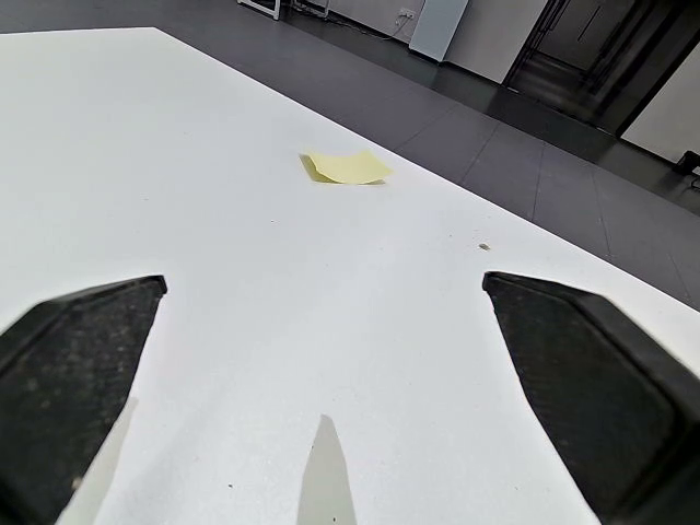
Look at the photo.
(1) Order point <415, 324> and point <323, 403> by distance to the camera: which is closest?
Solution: Point <323, 403> is closest.
(2) Can you estimate how far point <491, 294> is from point <323, 403>?
Solution: Around 10.4 cm, point to point.
(3) Next: depth of point <224, 174> minus depth of point <444, 403>.
Solution: Roughly 9.9 cm farther from the camera.
(4) Quick one: point <491, 294> or point <151, 216>, which is farther out from the camera?
Solution: Point <151, 216>, it's more distant.
(5) how far is point <224, 174> from point <444, 403> in real life
Solution: Estimated: 24.2 cm.
(6) Point <213, 258> is how far from the camera?
Solution: Depth: 21.1 cm.
(7) Could you tell me how far apart point <213, 258> and point <415, 324> really are?
Solution: Around 13.7 cm.
